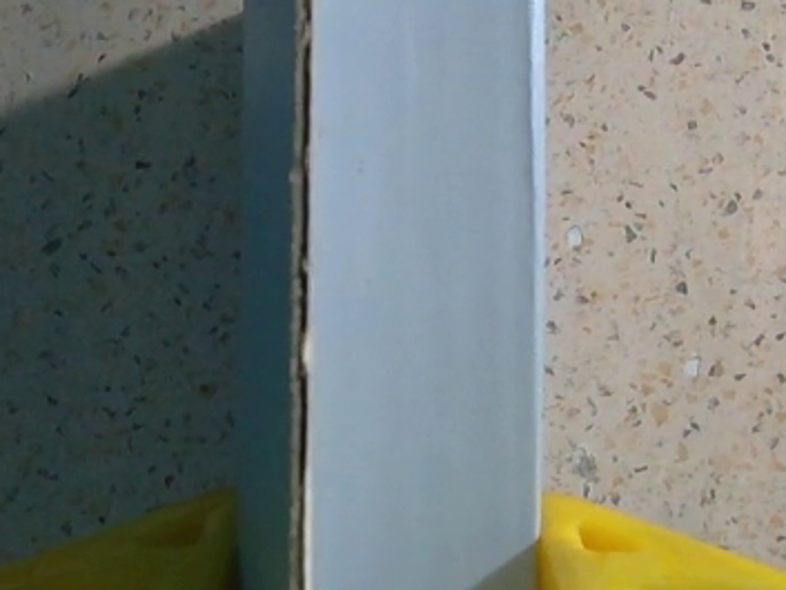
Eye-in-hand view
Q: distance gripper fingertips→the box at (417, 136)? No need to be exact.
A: I estimate 0.05 m.
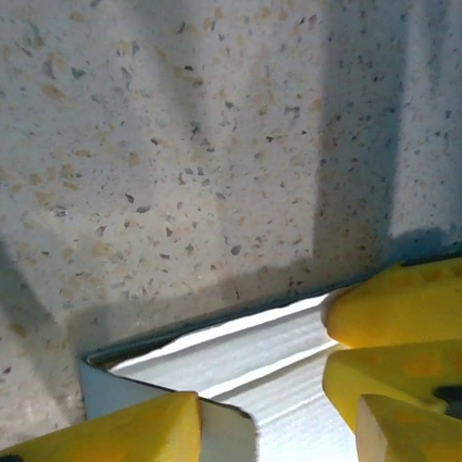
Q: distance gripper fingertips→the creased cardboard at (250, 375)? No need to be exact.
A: I estimate 0.05 m.
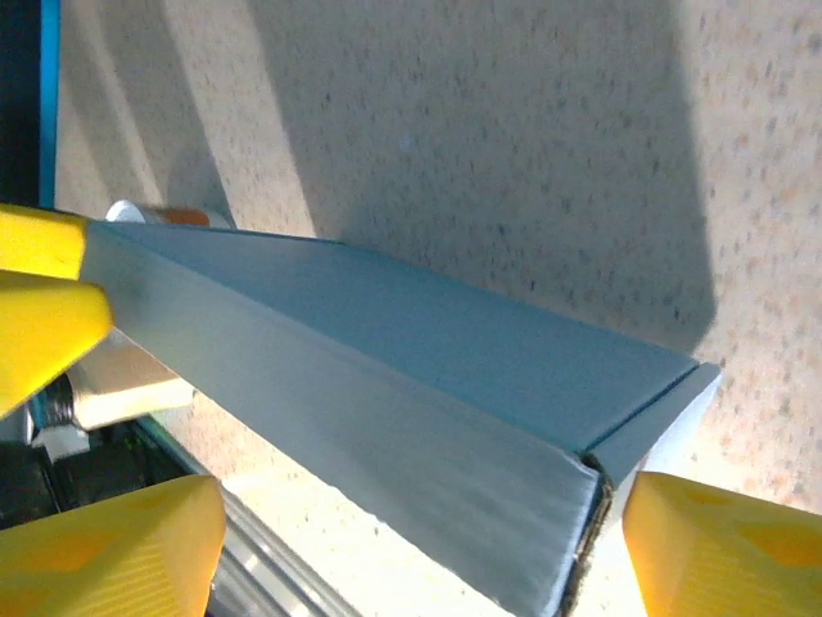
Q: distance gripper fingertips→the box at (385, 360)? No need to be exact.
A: I estimate 0.03 m.
